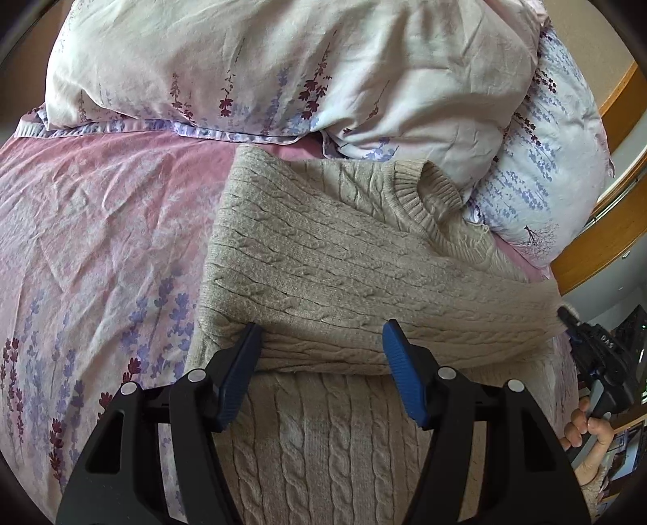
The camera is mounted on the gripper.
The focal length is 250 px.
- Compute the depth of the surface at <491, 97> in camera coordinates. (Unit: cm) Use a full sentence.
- The depth of the surface at <491, 97> is 14.8 cm.
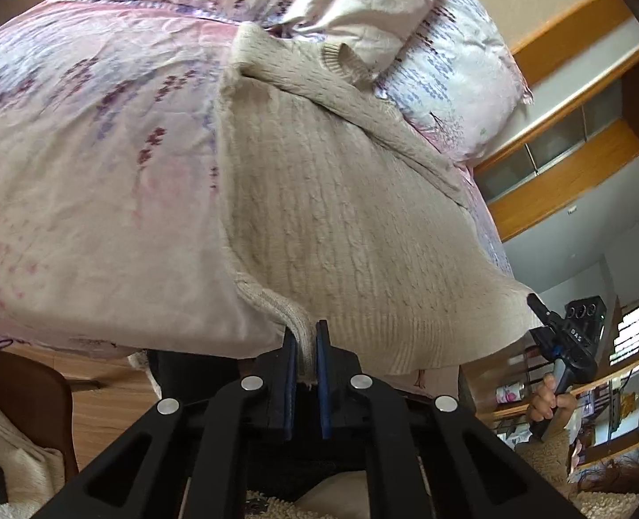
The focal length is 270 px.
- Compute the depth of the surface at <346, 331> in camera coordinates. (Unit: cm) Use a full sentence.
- The depth of the surface at <346, 331> is 17.7 cm.
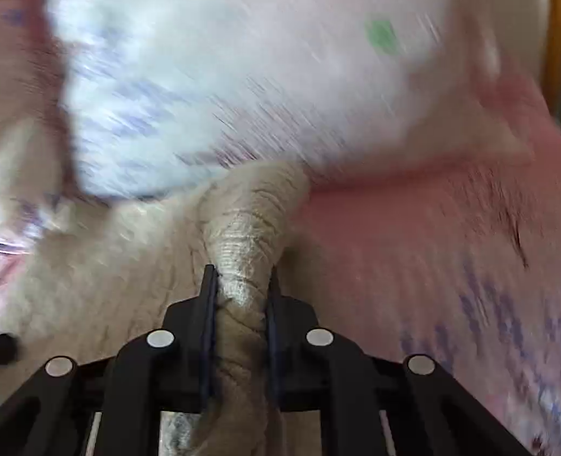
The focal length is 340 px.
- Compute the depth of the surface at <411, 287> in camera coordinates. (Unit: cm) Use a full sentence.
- The depth of the surface at <411, 287> is 21.1 cm.
